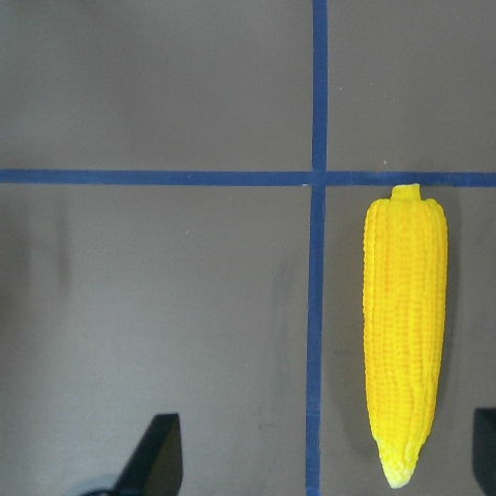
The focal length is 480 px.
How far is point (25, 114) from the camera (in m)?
0.332
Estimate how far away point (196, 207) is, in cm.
32.8
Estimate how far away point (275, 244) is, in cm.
32.6
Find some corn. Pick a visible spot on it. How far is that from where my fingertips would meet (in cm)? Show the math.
Where the fingertips would meet: at (324, 422), depth ≈ 16.0 cm
Corn: at (404, 226), depth ≈ 28.3 cm
Forward = object depth - fingertip depth = 28.3 - 16.0 = 12.3 cm
Right of the fingertips ≈ 5.7 cm
Down from the fingertips ≈ -7.1 cm
Distance = √(forward² + right² + down²) = √(12.3² + 5.7² + (-7.1)²) = 15.3 cm
